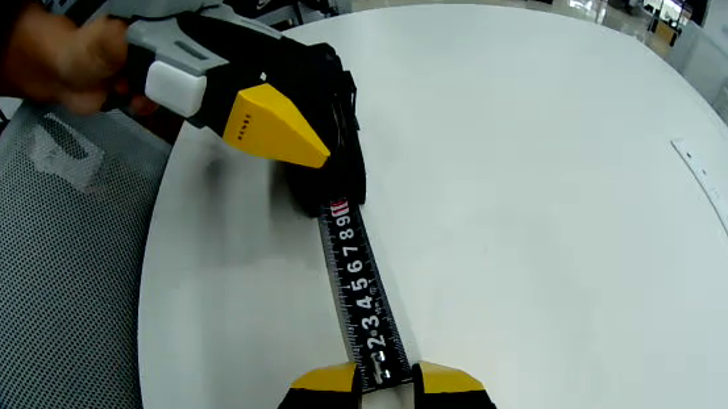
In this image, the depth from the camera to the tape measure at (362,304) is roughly 128 millimetres.
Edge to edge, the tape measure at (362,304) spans 23 millimetres.
